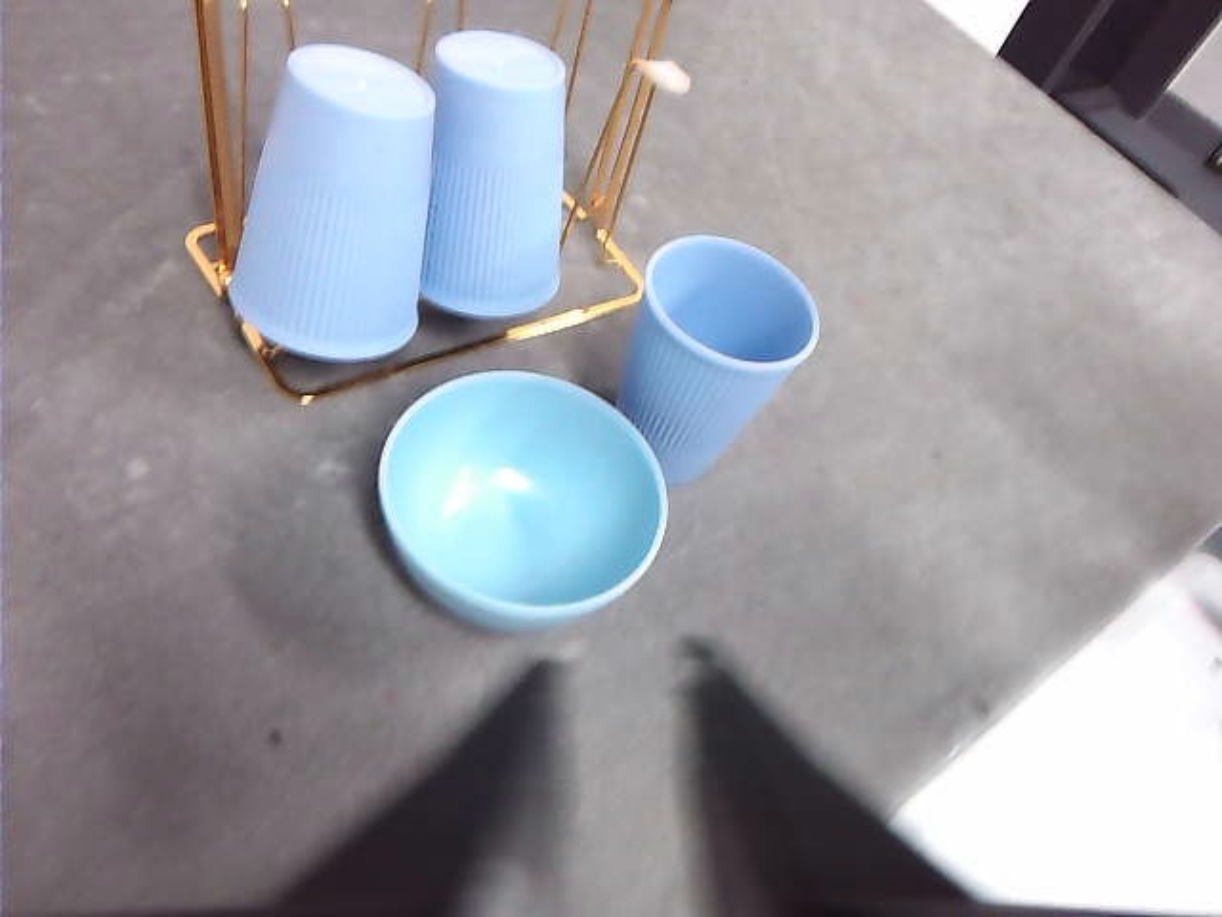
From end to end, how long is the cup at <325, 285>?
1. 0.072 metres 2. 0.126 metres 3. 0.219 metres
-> 2
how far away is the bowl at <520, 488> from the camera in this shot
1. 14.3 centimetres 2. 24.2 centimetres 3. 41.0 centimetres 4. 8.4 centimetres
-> 3
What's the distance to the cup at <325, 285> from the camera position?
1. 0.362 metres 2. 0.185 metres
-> 1
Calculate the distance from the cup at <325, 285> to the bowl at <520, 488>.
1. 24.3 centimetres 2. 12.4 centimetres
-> 2
